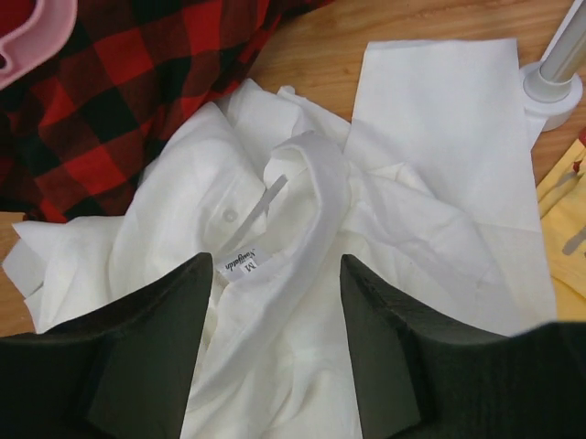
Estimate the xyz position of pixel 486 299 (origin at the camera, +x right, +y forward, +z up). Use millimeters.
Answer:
(117, 210, -49)

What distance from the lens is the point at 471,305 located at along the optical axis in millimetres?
203

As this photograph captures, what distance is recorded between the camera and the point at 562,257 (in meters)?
0.273

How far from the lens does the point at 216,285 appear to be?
242 mm

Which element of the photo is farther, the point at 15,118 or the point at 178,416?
the point at 15,118

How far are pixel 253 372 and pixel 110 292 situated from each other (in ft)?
0.479

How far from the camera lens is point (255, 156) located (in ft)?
1.142

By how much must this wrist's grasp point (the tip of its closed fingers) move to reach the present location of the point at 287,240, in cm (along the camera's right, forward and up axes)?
(0.4, 10.8, 0.2)

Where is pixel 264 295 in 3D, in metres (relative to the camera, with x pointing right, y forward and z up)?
(-0.016, 0.214, -0.047)

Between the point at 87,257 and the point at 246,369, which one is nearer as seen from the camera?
the point at 246,369

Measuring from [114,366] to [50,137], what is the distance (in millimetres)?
311

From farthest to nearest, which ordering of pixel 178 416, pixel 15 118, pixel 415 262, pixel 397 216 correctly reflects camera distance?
pixel 15 118
pixel 397 216
pixel 415 262
pixel 178 416

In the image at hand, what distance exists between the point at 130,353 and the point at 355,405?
7.39 inches

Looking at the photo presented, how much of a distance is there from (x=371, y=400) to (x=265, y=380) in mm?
172

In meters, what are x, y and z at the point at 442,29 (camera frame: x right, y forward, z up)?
(0.165, 0.381, 0.203)

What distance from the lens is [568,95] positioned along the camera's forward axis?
0.979ft

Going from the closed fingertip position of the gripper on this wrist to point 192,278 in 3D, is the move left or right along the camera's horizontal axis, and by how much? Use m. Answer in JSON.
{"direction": "left", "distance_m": 0.027}

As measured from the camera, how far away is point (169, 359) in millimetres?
100

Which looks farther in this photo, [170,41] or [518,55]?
[518,55]

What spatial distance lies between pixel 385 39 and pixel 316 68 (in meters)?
0.083

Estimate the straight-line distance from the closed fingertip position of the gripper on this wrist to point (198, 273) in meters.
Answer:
0.033

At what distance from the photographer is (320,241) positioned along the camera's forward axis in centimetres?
22.8

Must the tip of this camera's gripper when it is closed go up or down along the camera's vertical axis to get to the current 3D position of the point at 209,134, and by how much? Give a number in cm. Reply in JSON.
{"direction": "up", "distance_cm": 9.6}

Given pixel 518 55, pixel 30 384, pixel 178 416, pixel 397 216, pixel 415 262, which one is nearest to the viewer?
pixel 30 384

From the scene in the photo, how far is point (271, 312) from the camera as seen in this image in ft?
0.711

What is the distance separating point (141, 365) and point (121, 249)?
0.258 meters

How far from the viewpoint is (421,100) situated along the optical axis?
0.341 meters
